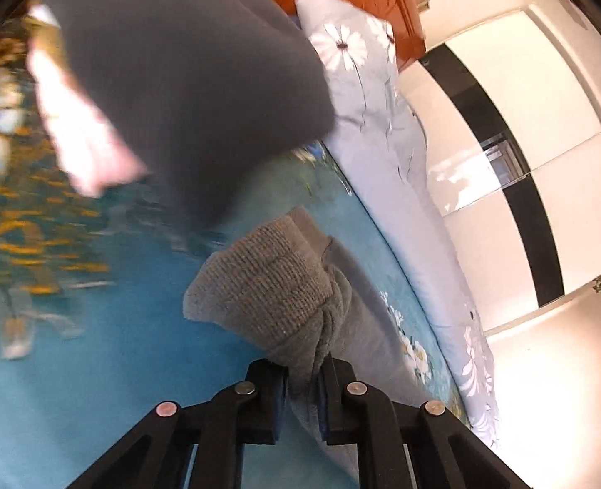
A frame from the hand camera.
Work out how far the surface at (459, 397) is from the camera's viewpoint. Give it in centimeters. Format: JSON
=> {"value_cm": 55.4}
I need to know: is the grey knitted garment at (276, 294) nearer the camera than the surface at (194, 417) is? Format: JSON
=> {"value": false}
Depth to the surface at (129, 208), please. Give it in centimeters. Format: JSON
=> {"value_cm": 16.1}
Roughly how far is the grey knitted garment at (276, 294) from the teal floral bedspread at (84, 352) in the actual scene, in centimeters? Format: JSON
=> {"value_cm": 12.3}
